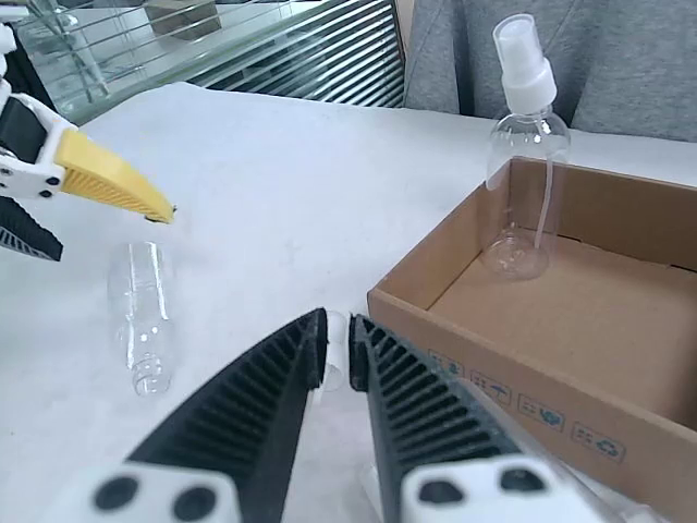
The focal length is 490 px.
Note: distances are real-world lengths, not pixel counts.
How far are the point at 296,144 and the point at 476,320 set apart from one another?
29.0 centimetres

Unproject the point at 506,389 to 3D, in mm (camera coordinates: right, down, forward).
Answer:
(63, 54, 208)

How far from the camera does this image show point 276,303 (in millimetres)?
313

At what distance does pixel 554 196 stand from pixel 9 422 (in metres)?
0.328

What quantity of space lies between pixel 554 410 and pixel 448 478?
0.137 m

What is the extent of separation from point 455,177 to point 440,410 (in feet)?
1.120

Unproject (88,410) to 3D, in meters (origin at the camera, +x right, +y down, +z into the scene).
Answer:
(-0.147, 0.081, 0.268)

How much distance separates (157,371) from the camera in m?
0.283

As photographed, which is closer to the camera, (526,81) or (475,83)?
(526,81)

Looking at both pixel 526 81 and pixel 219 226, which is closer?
pixel 526 81

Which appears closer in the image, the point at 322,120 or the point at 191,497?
the point at 191,497

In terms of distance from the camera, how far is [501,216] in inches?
12.22

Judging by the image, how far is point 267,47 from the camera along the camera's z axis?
86.3 cm

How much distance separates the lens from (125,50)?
68.3 centimetres

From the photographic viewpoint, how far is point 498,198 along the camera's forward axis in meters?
0.301

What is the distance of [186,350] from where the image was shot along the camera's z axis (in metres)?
0.292

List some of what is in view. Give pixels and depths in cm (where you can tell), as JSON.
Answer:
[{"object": "cardboard box", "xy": [511, 360], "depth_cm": 19.4}, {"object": "capless clear bottle", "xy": [142, 316]}]

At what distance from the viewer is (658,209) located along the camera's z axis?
0.898 ft
